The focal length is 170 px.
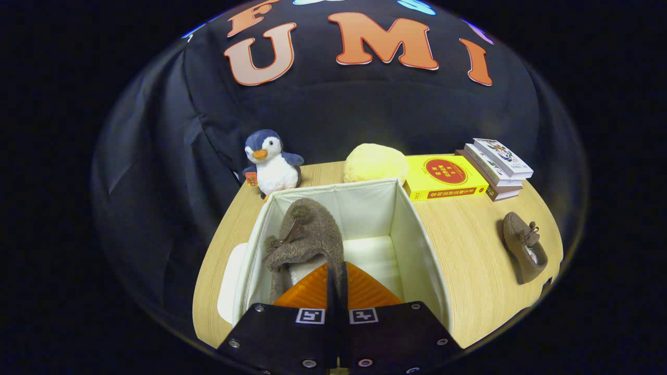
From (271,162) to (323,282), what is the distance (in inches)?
14.94

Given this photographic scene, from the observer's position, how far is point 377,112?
52.8cm

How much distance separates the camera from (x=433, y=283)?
118 millimetres

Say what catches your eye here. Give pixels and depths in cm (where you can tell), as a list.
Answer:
- yellow book [443, 176]: 40.8 cm
- open white fabric storage box [417, 229]: 17.0 cm
- yellow round cushion [375, 162]: 35.6 cm
- table [469, 271]: 22.1 cm
- brown fuzzy shoe [309, 237]
- plush penguin [272, 162]: 40.8 cm

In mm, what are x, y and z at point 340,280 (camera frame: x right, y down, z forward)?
(1, 71, 108)

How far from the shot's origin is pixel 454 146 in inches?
22.78

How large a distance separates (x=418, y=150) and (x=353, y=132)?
10.77 inches

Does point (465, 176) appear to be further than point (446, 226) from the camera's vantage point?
Yes

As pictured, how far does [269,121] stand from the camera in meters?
0.578

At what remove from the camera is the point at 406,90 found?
1.489 ft

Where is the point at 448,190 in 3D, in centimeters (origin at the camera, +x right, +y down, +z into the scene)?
(28.5, -1.2, 37.7)

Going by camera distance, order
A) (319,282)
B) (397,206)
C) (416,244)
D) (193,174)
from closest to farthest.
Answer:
(319,282) → (416,244) → (397,206) → (193,174)

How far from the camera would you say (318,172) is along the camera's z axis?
1.871ft

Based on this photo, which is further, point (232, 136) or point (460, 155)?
point (232, 136)

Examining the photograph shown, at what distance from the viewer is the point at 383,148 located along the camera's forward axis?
0.388 meters

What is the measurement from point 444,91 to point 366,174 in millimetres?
514

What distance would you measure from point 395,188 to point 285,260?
0.570ft

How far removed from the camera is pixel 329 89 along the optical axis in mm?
478
